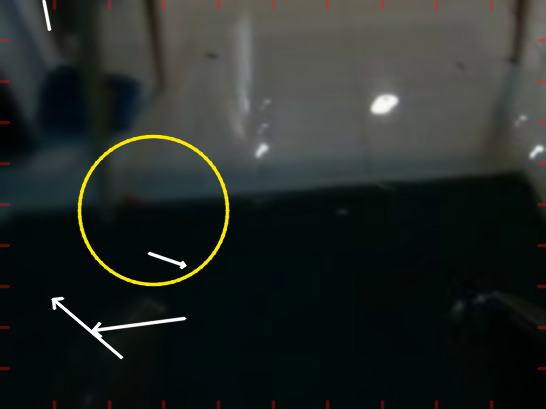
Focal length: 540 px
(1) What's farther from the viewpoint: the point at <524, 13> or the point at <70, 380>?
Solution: The point at <524, 13> is more distant.
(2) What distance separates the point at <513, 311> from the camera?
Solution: Approximately 3.6 inches.
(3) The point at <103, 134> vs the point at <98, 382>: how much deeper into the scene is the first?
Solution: My estimate is 44.5 inches.
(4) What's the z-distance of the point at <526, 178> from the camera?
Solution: Approximately 49.3 inches.
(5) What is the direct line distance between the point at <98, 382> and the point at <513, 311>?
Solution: Best guess: 2.7 inches.
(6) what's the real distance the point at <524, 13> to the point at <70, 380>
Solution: Straight line: 67.5 inches.
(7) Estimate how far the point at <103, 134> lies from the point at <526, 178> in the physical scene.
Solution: Best guess: 38.1 inches.
